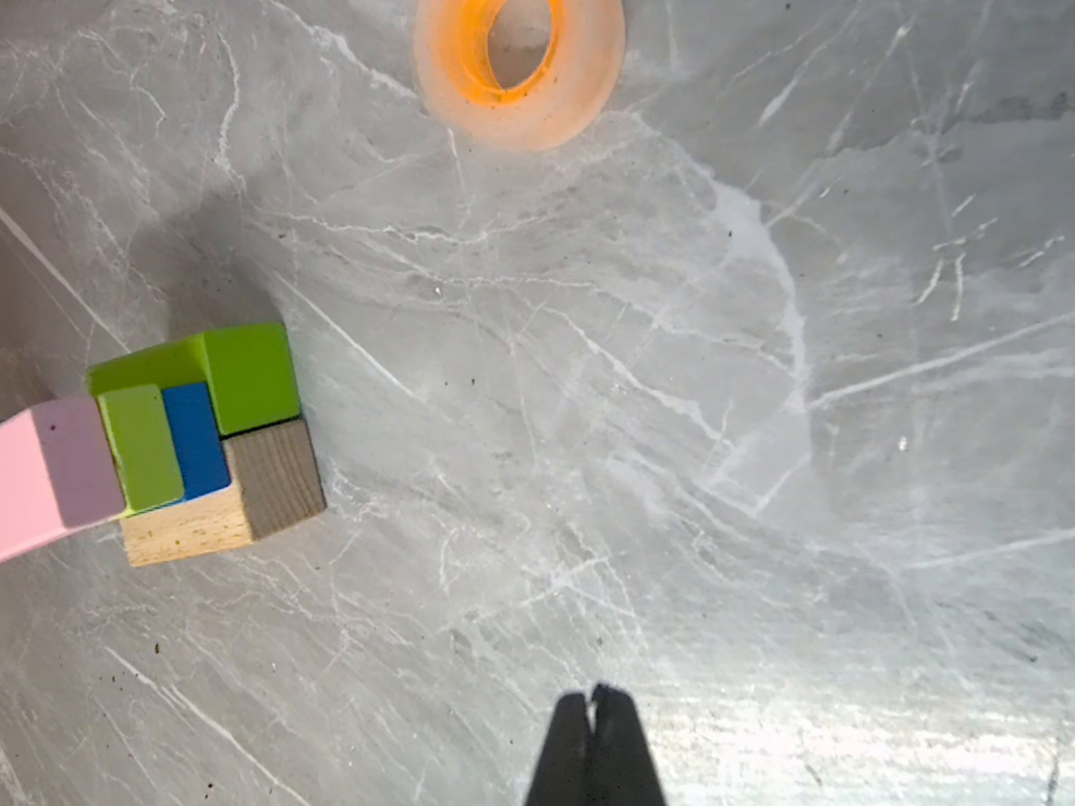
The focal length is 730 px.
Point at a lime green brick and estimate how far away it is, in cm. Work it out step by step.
Position in the image: (134, 415)
Opposite edges: (126, 387), (159, 506)
Span in the image = sqrt((159 - 126)^2 + (506 - 387)^2) = 123 px
Actual span ≈ 3.1 cm
Distance from the camera = focal length * actual span / span in the image = 730 * 3.1 / 123 = 18.4 cm
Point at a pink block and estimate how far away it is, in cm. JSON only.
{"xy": [25, 483], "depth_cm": 17.6}
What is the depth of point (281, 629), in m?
0.252
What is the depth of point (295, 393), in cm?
23.8
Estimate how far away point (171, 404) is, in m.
0.203
